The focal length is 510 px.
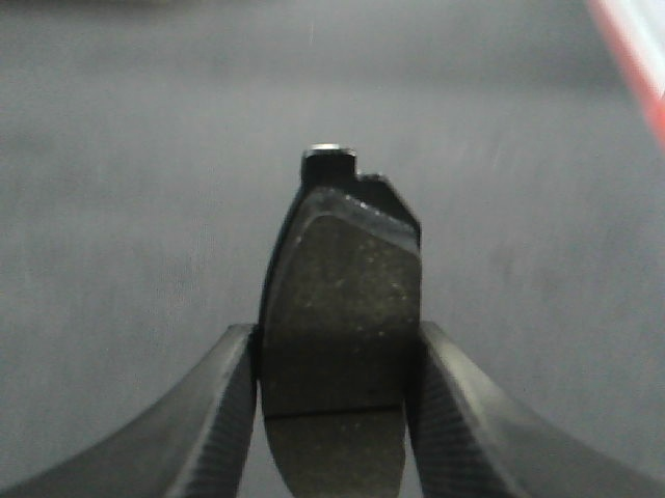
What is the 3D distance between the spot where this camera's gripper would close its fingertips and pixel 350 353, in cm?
1.4

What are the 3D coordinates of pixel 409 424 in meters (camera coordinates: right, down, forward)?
(0.021, 0.051, 0.135)

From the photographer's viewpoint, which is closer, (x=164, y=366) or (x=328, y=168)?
(x=328, y=168)

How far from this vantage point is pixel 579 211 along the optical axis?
1.623 feet

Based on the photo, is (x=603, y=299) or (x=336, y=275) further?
(x=603, y=299)

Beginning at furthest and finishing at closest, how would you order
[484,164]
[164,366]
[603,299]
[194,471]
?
[484,164] > [603,299] > [164,366] > [194,471]

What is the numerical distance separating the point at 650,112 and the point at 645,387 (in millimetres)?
383

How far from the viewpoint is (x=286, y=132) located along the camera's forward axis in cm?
60.3

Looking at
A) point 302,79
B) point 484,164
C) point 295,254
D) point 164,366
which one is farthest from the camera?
point 302,79

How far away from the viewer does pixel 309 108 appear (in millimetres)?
637

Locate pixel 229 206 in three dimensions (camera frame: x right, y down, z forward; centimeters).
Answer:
(-10.2, -2.5, 51.3)

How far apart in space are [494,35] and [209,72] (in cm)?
41.9

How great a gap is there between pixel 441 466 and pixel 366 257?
0.155 feet

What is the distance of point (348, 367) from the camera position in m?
0.135

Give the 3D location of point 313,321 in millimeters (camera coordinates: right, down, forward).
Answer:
(-5, 23, 132)

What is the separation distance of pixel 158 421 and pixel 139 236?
0.439m

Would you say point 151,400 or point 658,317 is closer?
point 151,400

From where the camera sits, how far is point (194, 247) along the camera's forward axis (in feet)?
1.560

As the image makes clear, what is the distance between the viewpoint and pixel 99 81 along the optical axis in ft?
2.282

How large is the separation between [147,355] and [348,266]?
322mm

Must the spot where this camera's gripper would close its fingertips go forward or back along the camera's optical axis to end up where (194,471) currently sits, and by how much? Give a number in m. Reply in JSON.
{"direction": "back", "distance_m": 0.053}

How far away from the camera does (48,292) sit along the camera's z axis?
0.444 m

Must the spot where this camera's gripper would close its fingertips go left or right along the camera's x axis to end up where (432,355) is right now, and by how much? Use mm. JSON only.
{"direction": "right", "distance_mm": 19}

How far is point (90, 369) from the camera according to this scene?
0.390 metres

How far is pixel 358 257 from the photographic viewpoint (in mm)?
122

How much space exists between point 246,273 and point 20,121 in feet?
1.286

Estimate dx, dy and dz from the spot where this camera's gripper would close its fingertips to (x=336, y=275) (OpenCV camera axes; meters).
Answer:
(0.001, -0.020, 0.004)
